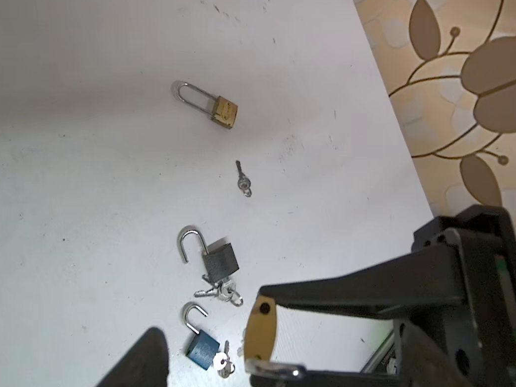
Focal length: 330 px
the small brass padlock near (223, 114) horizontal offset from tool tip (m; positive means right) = -0.07
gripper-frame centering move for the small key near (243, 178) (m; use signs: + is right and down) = (-0.05, 0.11)
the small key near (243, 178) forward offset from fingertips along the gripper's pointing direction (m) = 0.28
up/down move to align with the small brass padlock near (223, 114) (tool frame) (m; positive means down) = 0.05
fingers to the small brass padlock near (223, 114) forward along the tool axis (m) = 0.31
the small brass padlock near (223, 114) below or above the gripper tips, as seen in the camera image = above
